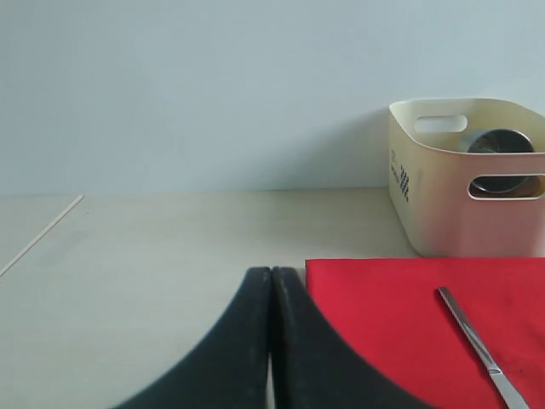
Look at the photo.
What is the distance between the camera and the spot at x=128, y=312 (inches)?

Roughly 17.2 in

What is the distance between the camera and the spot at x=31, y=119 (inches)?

Roughly 25.3 in

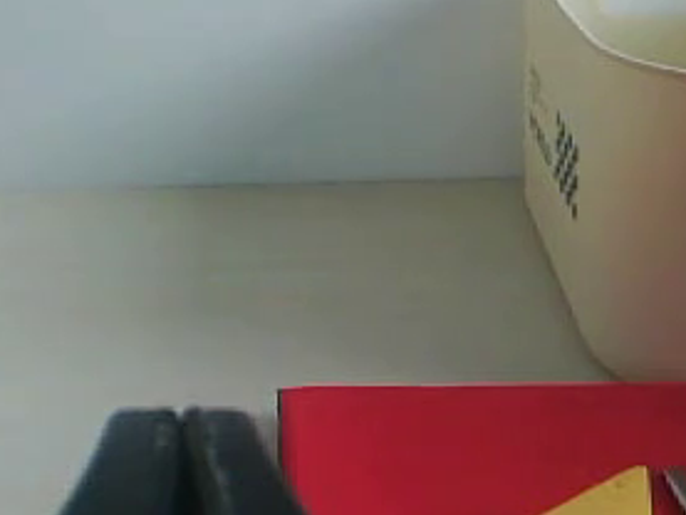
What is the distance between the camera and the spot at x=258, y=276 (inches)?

Roughly 24.0 in

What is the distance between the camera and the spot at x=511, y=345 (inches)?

Roughly 21.9 in

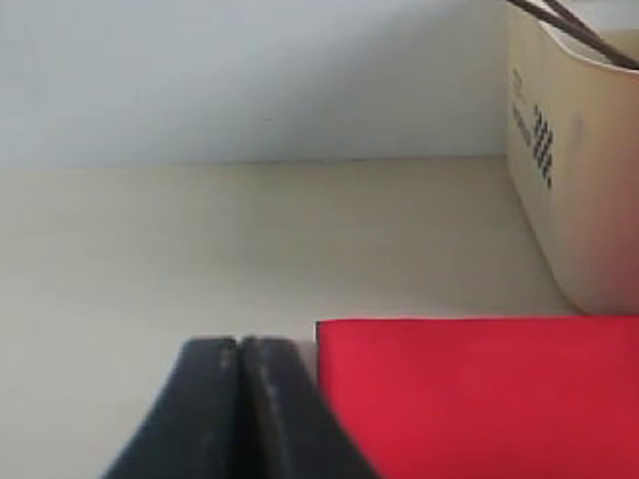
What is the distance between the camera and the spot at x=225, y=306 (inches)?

Roughly 20.7 in

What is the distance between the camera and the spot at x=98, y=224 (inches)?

Roughly 23.9 in

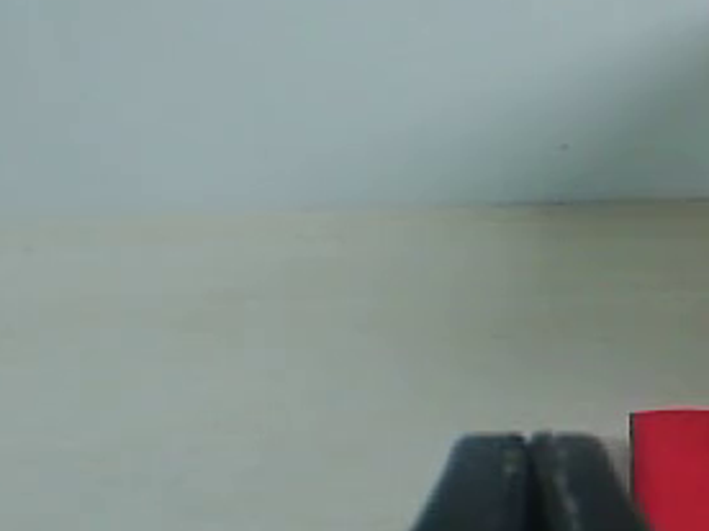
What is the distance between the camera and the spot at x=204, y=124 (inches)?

Roughly 28.0 in

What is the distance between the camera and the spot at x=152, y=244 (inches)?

Roughly 27.7 in

